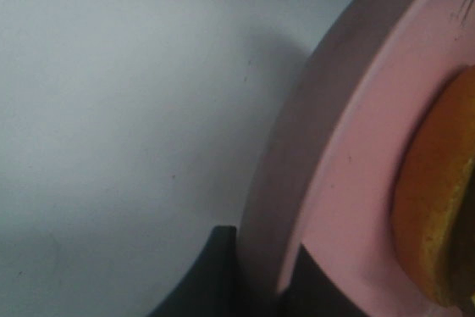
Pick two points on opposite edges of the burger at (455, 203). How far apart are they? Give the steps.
Physical span ≈ 7.2 cm
Endpoints: (455, 78), (455, 305)
Span in the image = 305 - 78 = 227 px
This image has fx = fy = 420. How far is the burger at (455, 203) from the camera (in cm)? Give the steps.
Distance = focal length · physical span / span in the image = 420 · 7.2 / 227 = 13.3 cm
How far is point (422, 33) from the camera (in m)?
0.122
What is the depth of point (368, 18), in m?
0.083
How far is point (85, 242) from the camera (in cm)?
20.6
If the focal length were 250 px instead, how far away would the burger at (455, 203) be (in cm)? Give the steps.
Distance = focal length · physical span / span in the image = 250 · 7.2 / 227 = 7.9 cm
